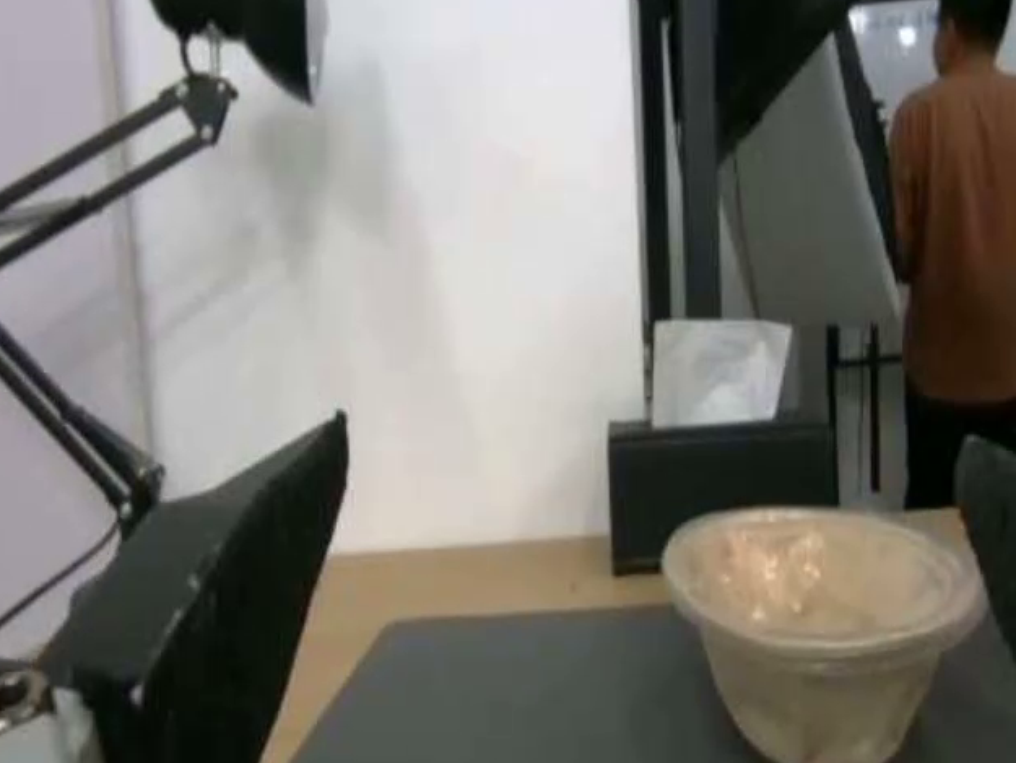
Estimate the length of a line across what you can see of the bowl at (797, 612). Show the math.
Real size: about 15.6 cm
Edges: (675, 534), (925, 693)
Size in pixels = sqrt((925 - 675)^2 + (693 - 534)^2) = 296 px
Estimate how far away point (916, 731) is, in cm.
40.2
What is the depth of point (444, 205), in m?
0.822
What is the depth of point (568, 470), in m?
0.836
